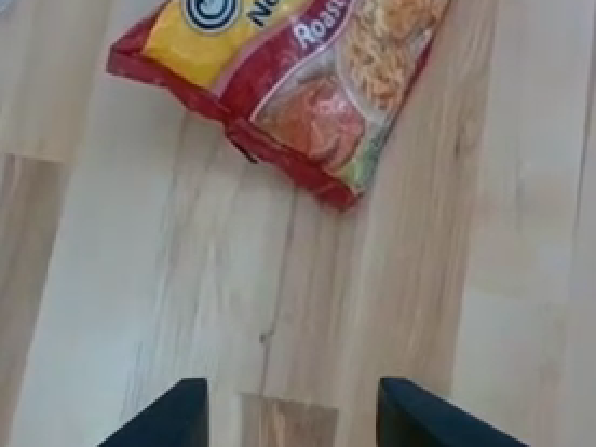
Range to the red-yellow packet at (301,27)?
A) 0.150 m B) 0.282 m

B

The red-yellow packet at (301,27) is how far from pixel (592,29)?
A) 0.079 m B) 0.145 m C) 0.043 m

B

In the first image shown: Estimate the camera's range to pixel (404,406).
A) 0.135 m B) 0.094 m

B

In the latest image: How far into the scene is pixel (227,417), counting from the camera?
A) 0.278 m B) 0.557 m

A

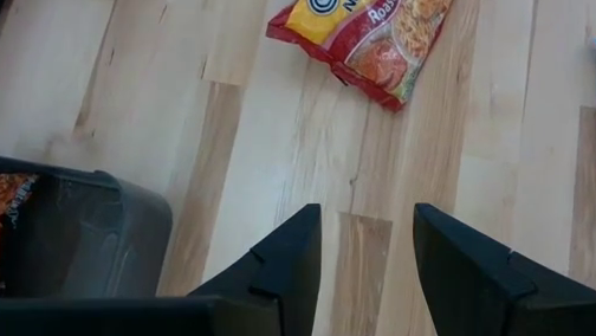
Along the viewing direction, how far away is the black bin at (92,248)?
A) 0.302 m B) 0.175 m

A

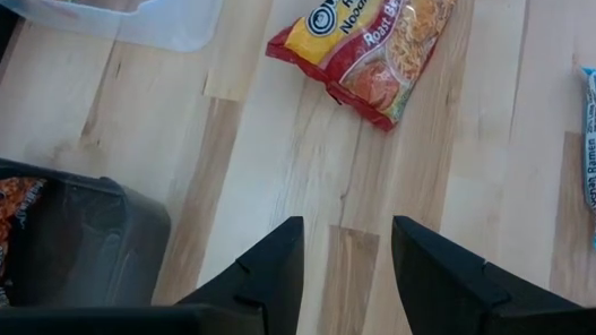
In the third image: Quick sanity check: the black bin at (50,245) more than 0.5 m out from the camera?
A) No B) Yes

A

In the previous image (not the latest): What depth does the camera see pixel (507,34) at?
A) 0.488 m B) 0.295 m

B

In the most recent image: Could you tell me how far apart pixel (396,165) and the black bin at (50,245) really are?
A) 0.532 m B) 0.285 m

B

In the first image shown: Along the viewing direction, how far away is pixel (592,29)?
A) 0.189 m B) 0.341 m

B

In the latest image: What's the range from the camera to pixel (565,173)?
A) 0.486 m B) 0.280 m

B

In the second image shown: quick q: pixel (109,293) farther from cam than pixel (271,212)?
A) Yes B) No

B

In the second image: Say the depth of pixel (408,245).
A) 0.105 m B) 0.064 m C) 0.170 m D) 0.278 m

D

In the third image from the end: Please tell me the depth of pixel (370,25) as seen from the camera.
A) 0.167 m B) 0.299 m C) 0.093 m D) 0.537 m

B

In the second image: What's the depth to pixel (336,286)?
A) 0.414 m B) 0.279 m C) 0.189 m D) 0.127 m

B

